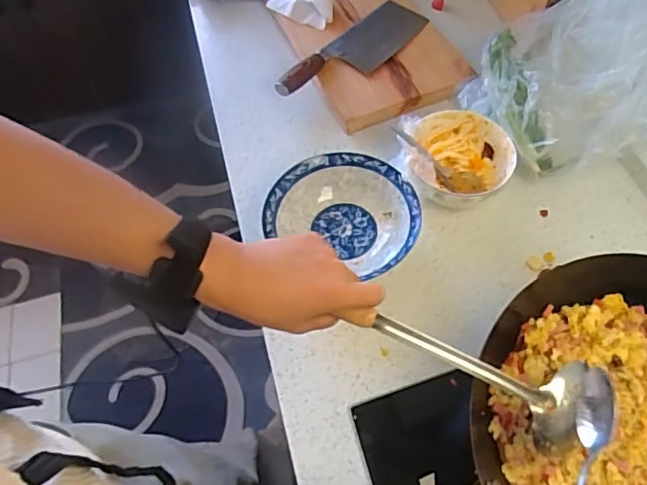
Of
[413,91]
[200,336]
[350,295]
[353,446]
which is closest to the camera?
[350,295]

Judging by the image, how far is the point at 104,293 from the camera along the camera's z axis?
1655mm

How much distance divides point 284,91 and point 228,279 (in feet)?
1.614

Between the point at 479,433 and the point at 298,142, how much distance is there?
50.7 cm

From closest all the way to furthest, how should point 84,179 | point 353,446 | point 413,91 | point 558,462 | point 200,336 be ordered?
point 84,179, point 558,462, point 353,446, point 413,91, point 200,336

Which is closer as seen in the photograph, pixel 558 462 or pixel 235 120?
pixel 558 462

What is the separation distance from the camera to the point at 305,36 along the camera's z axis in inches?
38.52

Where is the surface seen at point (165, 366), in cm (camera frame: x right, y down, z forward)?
(-38.3, 30.3, 154.1)

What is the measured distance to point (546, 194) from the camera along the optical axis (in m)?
0.808

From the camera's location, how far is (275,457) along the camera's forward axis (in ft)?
4.215

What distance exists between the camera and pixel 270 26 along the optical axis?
3.364 ft

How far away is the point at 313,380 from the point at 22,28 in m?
1.391

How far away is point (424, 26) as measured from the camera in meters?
0.947

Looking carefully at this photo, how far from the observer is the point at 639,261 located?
543mm

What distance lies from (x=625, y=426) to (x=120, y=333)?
1332 mm

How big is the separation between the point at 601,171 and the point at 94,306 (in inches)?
53.45

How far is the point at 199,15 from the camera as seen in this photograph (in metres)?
1.060

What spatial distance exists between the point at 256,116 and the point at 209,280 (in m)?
0.515

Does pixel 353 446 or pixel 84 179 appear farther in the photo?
pixel 353 446

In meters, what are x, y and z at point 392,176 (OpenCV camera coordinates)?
(0.097, -0.092, 0.769)

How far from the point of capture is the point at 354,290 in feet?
1.553

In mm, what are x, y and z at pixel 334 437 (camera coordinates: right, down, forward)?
(16, 212, 656)

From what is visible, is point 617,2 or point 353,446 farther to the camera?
point 617,2
